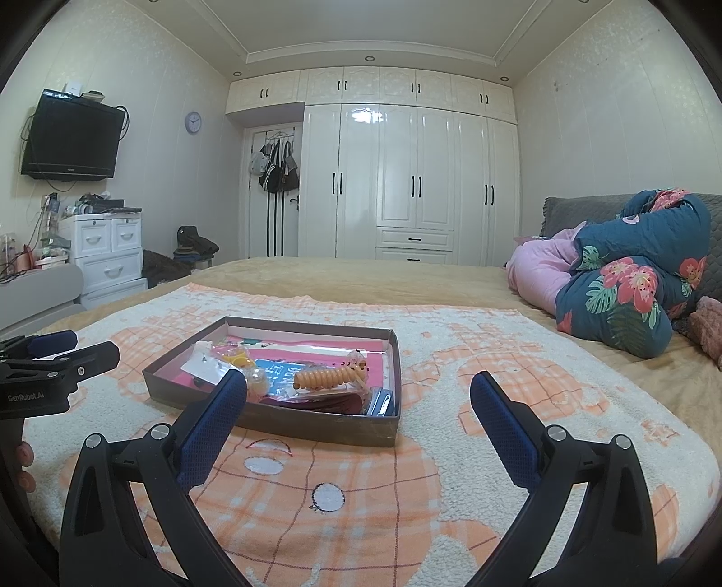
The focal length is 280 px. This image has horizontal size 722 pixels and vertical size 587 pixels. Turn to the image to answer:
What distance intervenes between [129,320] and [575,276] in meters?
1.125

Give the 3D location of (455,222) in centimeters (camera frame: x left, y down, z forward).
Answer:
(-98.2, -75.6, 262.9)

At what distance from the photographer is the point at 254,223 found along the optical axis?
3.299m

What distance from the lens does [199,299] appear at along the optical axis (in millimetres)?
680

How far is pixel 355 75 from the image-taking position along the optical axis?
7.587ft

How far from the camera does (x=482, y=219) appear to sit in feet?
8.506

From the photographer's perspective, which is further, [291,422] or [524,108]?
[524,108]

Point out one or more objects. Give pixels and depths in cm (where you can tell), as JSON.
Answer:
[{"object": "blanket", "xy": [451, 473], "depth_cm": 18.9}, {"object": "orange coil hair tie", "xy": [324, 376]}]

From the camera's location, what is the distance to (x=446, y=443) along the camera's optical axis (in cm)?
23.1

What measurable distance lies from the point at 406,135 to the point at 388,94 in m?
0.534

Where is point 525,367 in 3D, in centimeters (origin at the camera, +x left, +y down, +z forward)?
(-26.7, 11.2, 37.3)

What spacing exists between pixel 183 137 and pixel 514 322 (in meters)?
2.856

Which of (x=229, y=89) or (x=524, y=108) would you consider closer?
(x=524, y=108)

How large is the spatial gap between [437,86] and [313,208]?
1.957 meters

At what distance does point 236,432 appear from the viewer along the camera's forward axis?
23.5 centimetres

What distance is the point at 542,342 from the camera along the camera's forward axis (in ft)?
1.519

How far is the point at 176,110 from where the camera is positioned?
5.469 feet

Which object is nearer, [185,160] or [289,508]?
[289,508]
